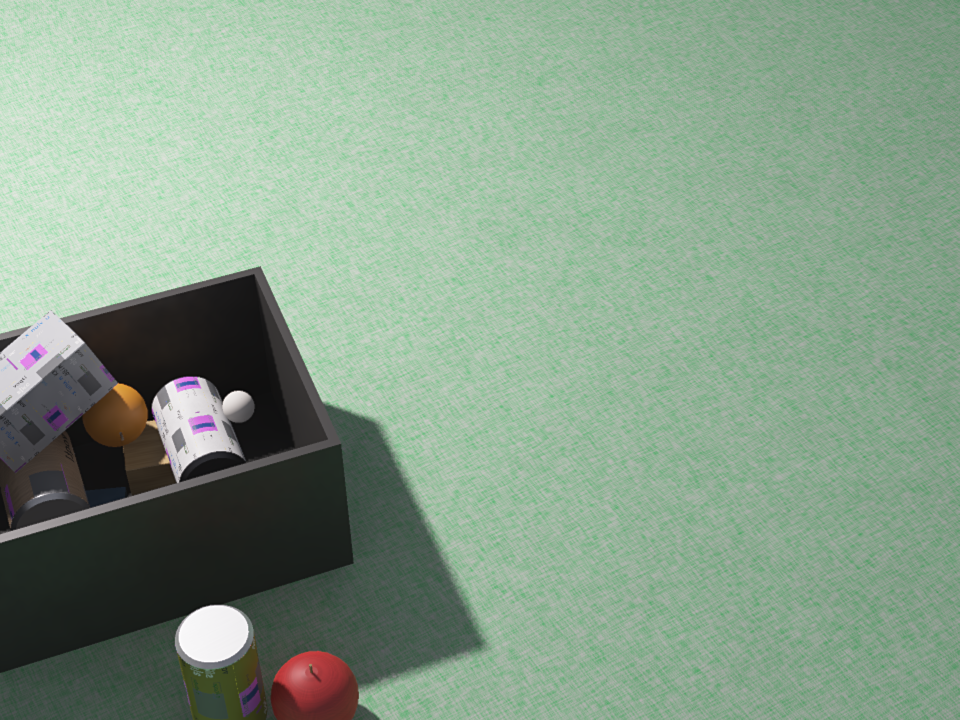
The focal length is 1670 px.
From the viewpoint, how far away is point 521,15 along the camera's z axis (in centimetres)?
228.7

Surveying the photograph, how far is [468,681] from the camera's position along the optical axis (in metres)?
1.507

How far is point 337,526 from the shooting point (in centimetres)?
156.1

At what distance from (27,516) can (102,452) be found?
19.2cm

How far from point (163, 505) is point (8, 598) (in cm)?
15.9

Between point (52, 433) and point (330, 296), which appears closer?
point (52, 433)

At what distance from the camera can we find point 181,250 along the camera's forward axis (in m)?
1.942

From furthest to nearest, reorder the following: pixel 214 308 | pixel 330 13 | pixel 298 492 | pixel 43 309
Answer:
1. pixel 330 13
2. pixel 43 309
3. pixel 214 308
4. pixel 298 492

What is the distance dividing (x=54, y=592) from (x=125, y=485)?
217 millimetres

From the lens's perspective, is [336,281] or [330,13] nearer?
[336,281]

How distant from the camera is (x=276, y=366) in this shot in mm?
1681

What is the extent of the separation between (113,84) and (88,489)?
0.712m

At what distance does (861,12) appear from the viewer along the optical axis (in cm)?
228.1

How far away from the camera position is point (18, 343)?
1.548 m

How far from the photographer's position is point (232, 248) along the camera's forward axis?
1.943 metres

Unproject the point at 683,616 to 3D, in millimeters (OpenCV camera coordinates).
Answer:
(190, 240, 1556)

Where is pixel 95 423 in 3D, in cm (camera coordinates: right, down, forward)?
(-36.7, 6.1, 159.1)
